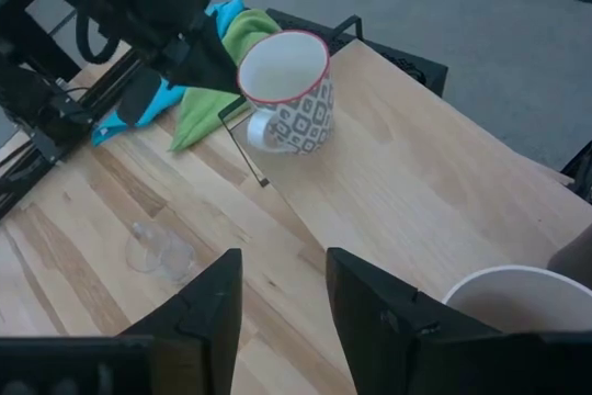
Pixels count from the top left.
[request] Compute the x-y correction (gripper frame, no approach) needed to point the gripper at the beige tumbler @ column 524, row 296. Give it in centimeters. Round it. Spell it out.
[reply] Right: fourteen centimetres / down: six centimetres.
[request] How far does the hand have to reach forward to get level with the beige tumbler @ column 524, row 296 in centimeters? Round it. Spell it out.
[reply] Seven centimetres.
